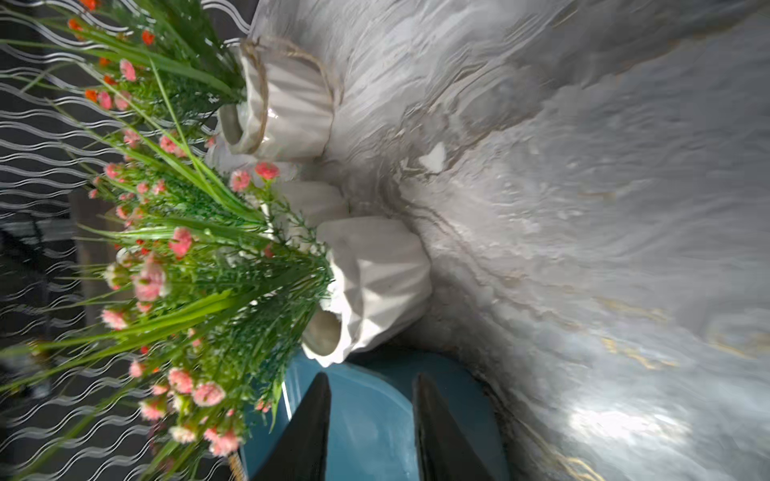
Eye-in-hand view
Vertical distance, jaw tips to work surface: 107 mm
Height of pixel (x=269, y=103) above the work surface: 63 mm
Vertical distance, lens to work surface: 170 mm
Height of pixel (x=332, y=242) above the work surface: 72 mm
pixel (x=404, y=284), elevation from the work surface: 31 mm
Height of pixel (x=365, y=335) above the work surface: 63 mm
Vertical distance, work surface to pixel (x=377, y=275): 52 mm
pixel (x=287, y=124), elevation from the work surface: 47 mm
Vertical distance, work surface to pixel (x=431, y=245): 0 mm
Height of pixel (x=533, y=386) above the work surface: 0 mm
